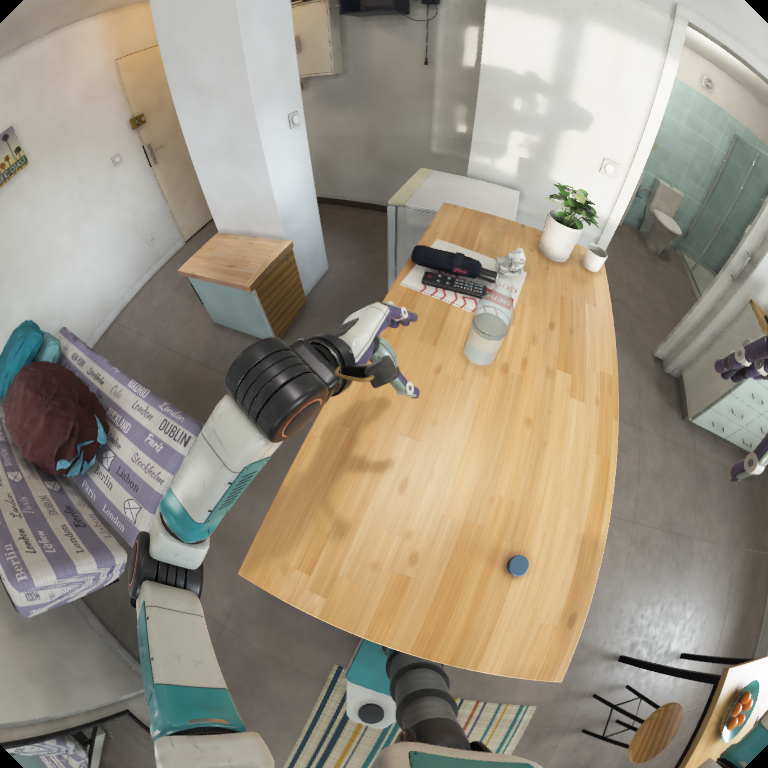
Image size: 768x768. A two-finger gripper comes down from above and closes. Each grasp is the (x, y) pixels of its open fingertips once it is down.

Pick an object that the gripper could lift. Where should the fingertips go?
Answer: [[513, 581], [517, 549]]

